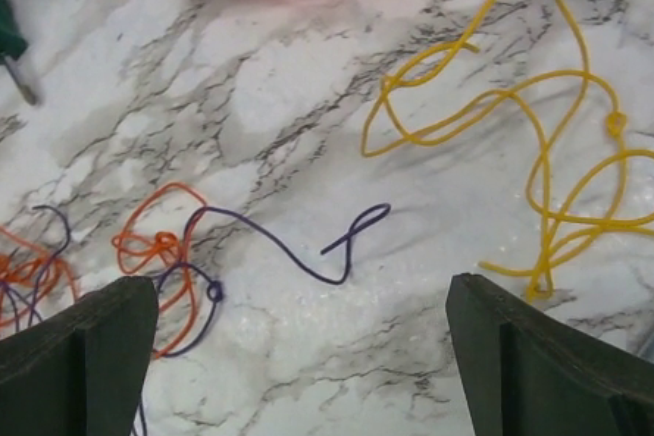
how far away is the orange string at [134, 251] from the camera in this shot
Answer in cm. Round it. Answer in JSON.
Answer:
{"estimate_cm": 29}
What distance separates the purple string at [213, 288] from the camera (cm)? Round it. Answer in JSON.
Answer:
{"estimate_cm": 27}
